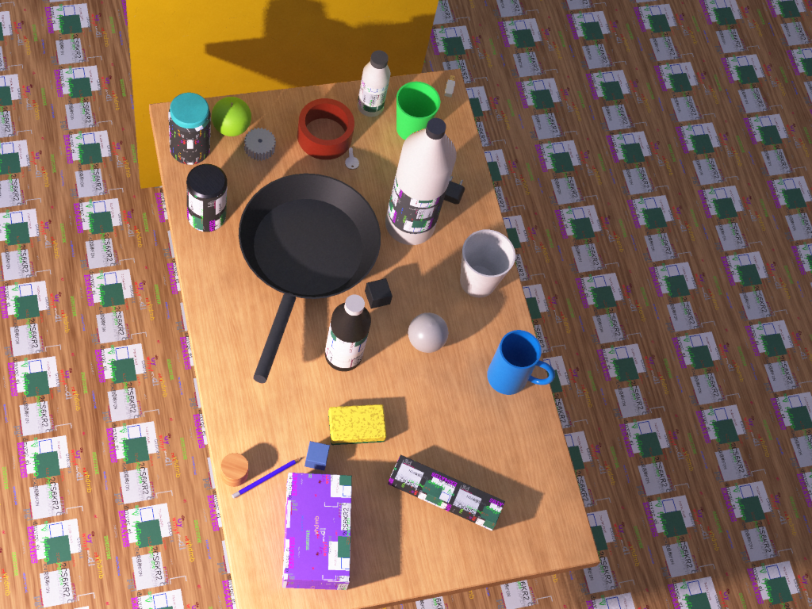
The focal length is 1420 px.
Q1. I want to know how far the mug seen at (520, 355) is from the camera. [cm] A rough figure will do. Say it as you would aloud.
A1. two hundred thirty-seven centimetres

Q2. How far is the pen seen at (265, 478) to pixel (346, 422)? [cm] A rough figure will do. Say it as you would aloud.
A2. sixteen centimetres

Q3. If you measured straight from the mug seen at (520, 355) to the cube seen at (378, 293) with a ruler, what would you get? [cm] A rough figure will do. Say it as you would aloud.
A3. twenty-six centimetres

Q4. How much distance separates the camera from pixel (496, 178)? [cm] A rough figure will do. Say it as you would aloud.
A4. three hundred twenty-eight centimetres

